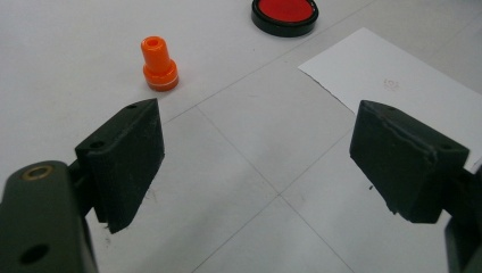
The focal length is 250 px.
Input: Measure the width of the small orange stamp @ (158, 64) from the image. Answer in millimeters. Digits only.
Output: 23
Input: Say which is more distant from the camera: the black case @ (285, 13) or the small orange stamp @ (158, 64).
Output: black case
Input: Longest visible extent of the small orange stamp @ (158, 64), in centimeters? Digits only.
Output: 3.9
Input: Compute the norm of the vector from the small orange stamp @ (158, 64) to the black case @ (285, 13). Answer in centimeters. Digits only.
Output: 14.2
